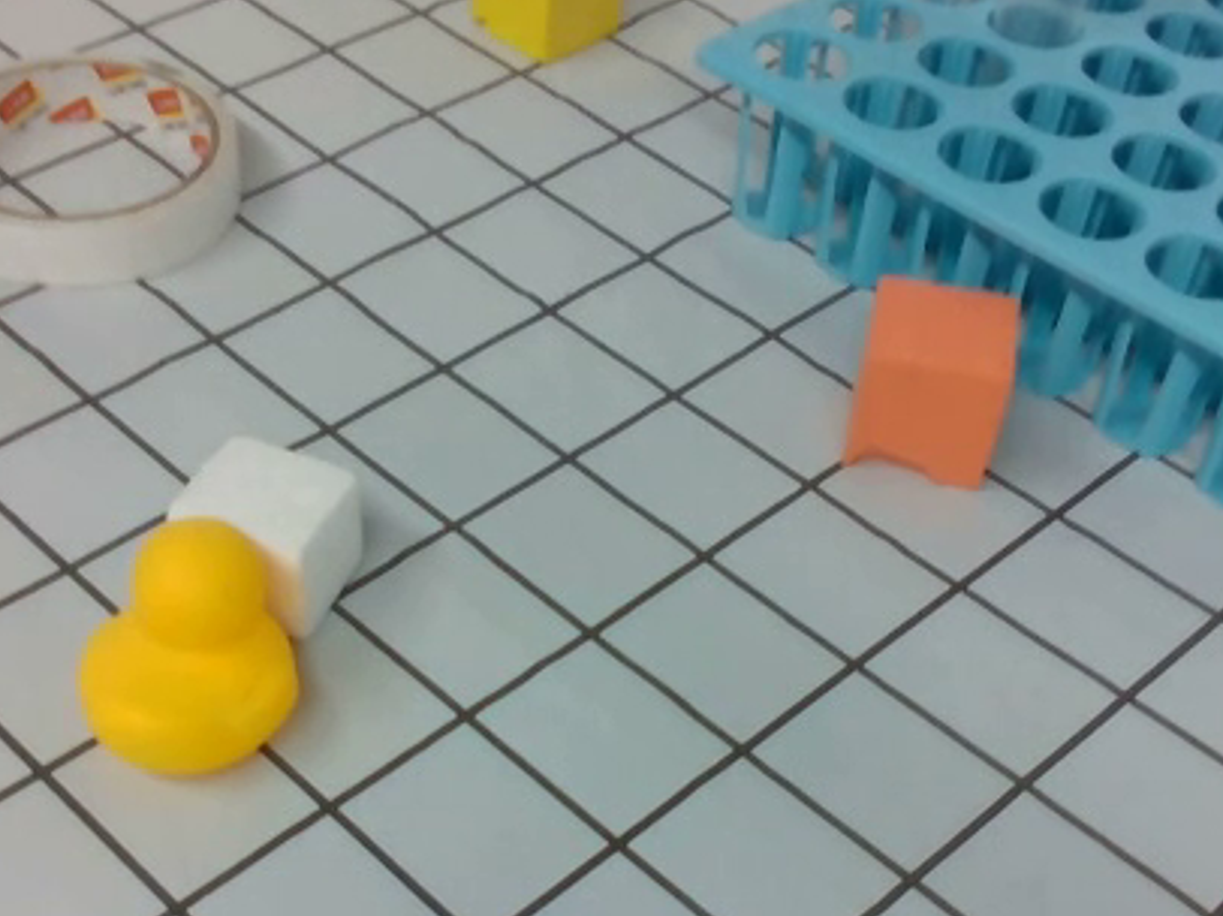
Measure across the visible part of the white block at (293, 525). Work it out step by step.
Physical span ≈ 4.3 cm
Edges: (214, 452), (351, 579)
Span in the image = √((351 − 214)² + (579 − 452)²) = 187 px
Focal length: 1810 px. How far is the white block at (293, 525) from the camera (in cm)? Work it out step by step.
Depth = focal length × physical span / span in the image = 1810 × 4.3 / 187 = 41.6 cm
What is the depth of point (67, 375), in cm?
49.5
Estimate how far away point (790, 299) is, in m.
0.53
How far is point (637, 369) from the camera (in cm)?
50.4
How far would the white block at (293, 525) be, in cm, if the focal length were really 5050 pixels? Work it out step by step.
Depth = focal length × physical span / span in the image = 5050 × 4.3 / 187 = 116.1 cm
